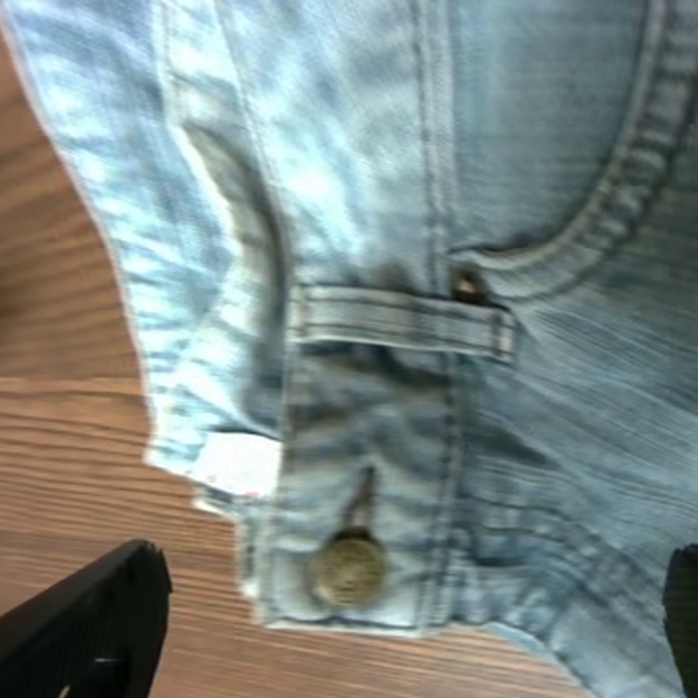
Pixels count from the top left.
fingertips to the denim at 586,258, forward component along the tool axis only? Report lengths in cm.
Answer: 9.2 cm
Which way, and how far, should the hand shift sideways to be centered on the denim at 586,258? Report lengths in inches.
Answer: Right by 1.8 in
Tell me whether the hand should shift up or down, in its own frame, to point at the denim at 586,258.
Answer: Up
